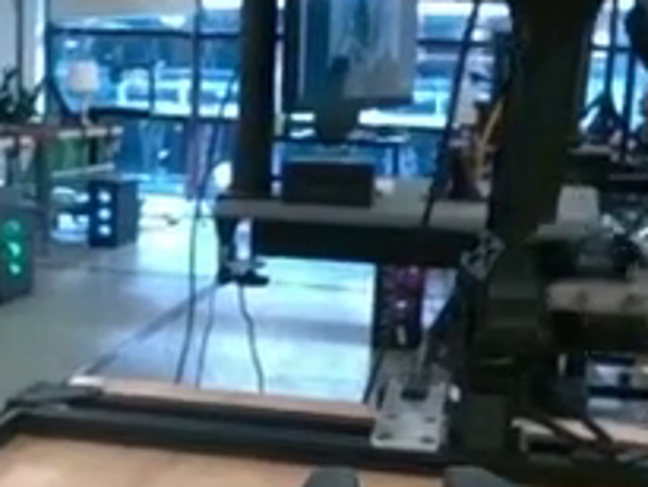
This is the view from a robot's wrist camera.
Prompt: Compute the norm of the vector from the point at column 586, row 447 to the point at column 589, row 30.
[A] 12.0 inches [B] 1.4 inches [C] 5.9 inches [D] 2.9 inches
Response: A

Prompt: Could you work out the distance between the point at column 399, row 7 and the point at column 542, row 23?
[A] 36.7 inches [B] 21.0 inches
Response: A

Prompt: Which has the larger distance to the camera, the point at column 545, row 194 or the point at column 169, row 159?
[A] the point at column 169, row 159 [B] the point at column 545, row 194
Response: A

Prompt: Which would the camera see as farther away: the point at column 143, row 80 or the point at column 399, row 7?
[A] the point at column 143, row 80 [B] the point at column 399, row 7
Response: A

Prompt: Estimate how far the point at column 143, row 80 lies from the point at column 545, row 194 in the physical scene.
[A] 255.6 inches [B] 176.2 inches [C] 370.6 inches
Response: B

